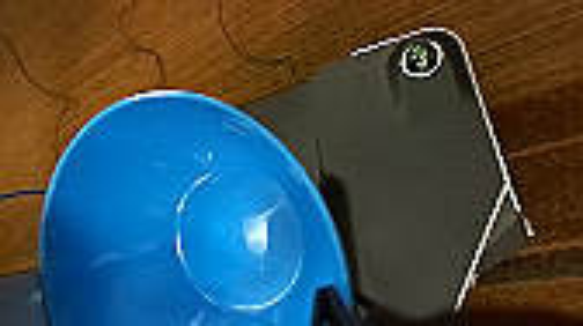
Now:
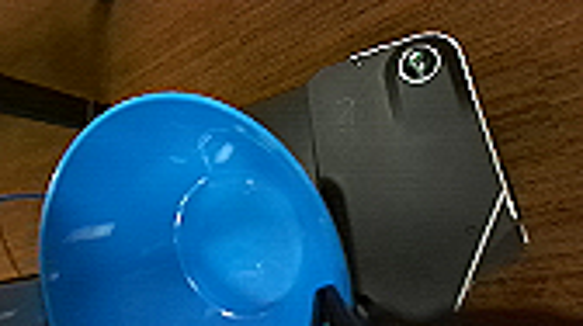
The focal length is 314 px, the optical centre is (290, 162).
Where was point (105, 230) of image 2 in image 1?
hidden
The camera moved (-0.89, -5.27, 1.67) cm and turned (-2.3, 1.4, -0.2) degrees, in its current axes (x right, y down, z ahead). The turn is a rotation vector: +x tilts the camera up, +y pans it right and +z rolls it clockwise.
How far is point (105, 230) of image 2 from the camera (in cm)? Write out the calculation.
Match in image 1: hidden, so can't triangulate
Depth: about 16.9 cm
